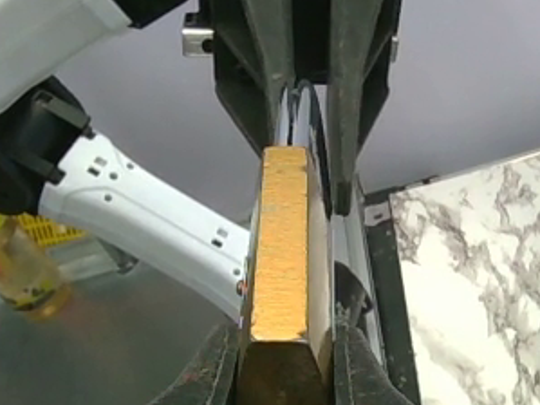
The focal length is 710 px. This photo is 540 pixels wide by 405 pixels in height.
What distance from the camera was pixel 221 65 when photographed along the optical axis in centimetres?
25.6

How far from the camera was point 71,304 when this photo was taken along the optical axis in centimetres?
88.1

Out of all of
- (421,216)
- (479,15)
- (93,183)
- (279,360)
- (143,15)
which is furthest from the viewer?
(421,216)

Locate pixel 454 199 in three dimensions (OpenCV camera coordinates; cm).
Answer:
(20.2, -0.3, 76.6)

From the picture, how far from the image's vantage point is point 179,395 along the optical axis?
0.103 meters

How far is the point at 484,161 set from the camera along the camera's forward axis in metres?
0.838

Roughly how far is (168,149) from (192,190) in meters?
0.064

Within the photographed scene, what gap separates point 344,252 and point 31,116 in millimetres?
365

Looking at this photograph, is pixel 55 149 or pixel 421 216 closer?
pixel 55 149

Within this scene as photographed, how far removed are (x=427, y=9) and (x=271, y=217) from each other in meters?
0.642

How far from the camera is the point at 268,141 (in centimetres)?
23.3

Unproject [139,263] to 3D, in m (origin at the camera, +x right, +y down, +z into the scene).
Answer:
(-0.159, 0.076, 0.888)

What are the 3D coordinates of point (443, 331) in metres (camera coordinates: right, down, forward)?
(0.162, 0.121, 0.647)

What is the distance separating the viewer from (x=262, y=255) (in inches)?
4.53

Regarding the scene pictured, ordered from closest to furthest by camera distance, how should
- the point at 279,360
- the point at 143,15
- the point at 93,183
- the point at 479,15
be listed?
the point at 279,360, the point at 143,15, the point at 93,183, the point at 479,15

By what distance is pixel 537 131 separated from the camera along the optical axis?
80.6cm

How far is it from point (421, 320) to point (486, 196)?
17.3cm

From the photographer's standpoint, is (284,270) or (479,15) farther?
(479,15)

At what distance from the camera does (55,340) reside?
33.14 inches

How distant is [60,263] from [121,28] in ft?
1.996

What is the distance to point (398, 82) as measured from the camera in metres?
0.769

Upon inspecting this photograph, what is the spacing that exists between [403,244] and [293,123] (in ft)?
1.896

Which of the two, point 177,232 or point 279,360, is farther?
point 177,232
